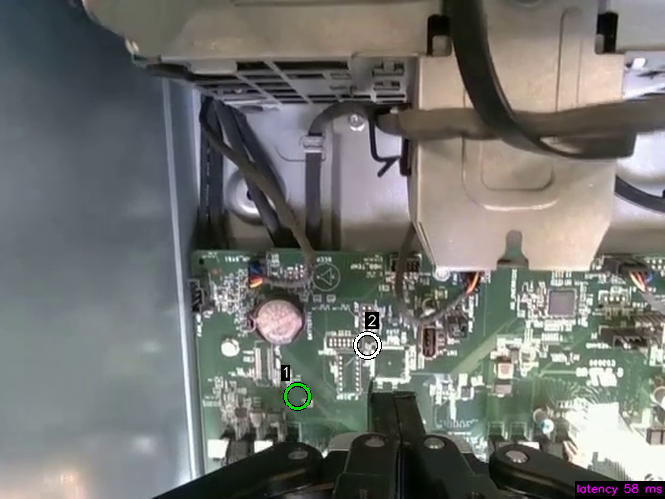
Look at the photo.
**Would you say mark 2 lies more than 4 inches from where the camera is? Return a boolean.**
True

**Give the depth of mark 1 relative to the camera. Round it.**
About 9 inches

